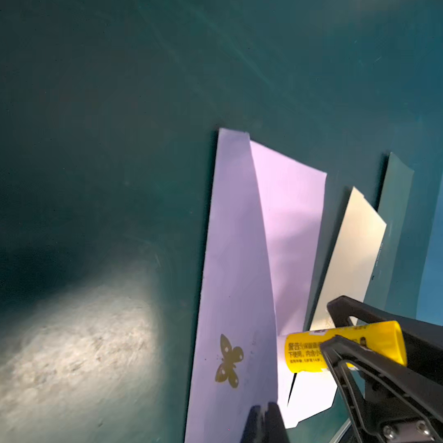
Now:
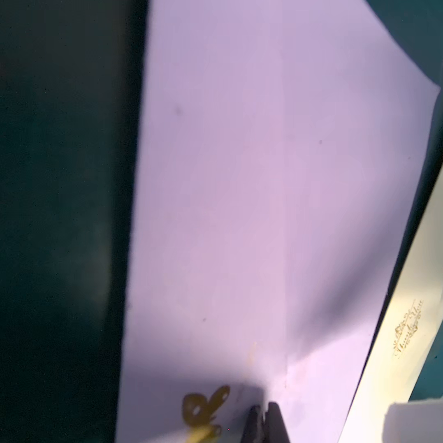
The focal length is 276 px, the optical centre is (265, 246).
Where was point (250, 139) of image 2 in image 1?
[263, 207]
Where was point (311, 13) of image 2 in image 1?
[283, 166]
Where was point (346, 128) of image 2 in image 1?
[296, 202]
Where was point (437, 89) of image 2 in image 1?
[336, 184]
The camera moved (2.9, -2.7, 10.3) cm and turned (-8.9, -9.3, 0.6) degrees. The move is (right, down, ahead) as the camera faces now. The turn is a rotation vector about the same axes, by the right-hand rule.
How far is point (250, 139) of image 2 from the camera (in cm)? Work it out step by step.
In image 1: (263, 207)
Lens distortion: small, but non-square pixels can throw off triangulation
Depth by eye ≈ 6.1 cm
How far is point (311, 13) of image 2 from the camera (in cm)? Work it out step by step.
In image 1: (283, 166)
Lens distortion: small, but non-square pixels can throw off triangulation
Depth by eye ≈ 6.1 cm
